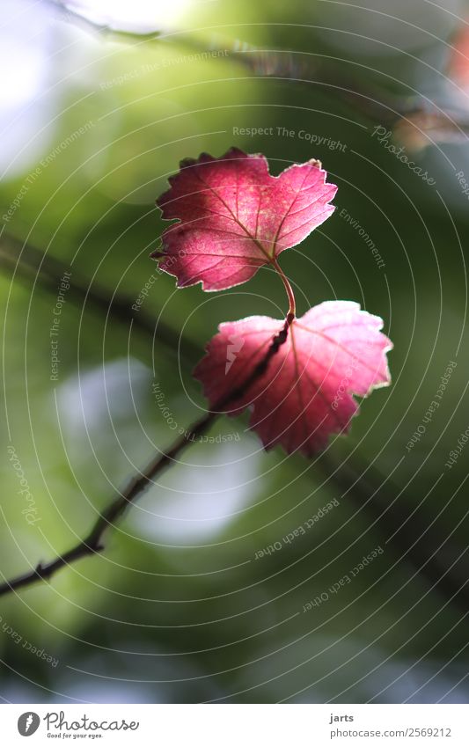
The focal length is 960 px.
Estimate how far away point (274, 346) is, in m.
0.248
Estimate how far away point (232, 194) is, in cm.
24.2
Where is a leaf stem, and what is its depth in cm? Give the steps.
Pixel: (289, 291)
Edges: (275, 257), (292, 320)
Apparent size = √((292 - 275)² + (320 - 257)²) = 65 px
Actual size ≈ 1.7 cm
Distance from the camera = focal length × actual size / apparent size = 960 × 1.7 / 65 = 25.1 cm
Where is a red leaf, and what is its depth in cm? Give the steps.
Pixel: (299, 373)
Edges: (204, 391), (391, 348)
Apparent size = √((391 - 204)² + (391 - 348)²) = 192 px
Actual size ≈ 5.1 cm
Distance from the camera = focal length × actual size / apparent size = 960 × 5.1 / 192 = 25.5 cm
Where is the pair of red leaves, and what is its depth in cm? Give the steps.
Pixel: (230, 257)
Edges: (206, 154), (325, 444)
Apparent size = √((325 - 206)² + (444 - 154)²) = 313 px
Actual size ≈ 8.2 cm
Distance from the camera = focal length × actual size / apparent size = 960 × 8.2 / 313 = 25.2 cm
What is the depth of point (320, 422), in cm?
25.9
